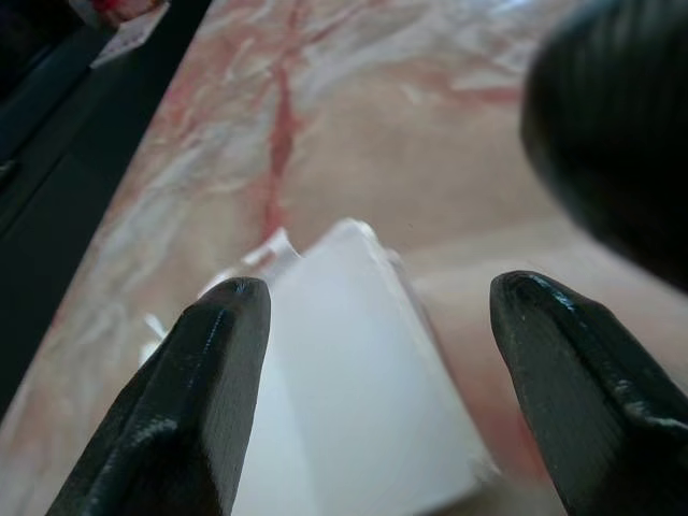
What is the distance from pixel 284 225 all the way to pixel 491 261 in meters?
0.109

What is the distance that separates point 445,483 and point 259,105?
0.925ft

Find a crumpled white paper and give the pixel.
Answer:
(344, 386)

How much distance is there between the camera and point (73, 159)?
3.067ft

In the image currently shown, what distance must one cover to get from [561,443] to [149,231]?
26.9cm

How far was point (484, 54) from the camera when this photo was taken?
244 mm

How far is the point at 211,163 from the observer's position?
299mm

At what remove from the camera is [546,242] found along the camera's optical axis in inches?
6.20

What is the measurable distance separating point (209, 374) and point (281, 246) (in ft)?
0.513

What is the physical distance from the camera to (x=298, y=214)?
0.743ft

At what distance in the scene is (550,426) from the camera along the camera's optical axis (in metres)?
0.076

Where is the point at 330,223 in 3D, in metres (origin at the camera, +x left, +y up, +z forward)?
(0.008, 0.017, 0.212)

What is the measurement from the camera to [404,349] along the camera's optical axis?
153 mm

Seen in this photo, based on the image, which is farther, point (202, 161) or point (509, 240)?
point (202, 161)

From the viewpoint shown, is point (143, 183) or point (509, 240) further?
point (143, 183)

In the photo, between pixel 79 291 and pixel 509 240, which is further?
pixel 79 291

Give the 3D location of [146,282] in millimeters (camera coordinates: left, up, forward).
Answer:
(115, -14, 248)

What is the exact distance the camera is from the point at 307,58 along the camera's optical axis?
1.103 ft
